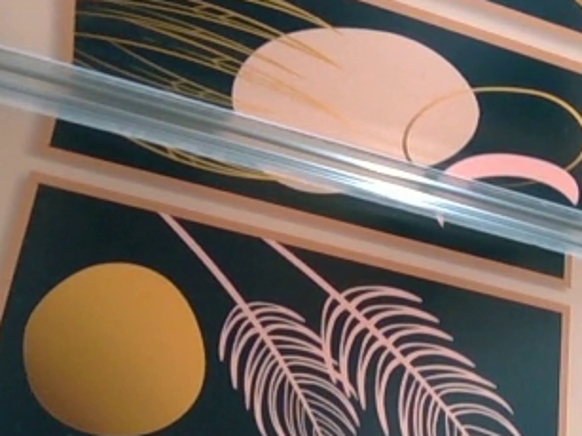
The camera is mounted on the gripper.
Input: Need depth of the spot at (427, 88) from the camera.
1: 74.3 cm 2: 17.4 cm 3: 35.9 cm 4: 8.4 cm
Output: 1: 74.3 cm
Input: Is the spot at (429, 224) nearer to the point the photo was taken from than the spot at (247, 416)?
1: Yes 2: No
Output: 2: No
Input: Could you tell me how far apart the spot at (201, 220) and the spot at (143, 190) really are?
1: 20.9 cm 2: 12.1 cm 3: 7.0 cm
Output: 3: 7.0 cm
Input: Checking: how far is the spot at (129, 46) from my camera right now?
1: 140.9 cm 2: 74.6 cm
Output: 2: 74.6 cm
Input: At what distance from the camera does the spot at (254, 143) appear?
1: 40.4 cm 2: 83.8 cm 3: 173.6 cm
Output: 2: 83.8 cm
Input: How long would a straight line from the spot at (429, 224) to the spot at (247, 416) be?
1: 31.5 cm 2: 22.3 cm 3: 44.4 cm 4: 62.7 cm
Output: 1: 31.5 cm
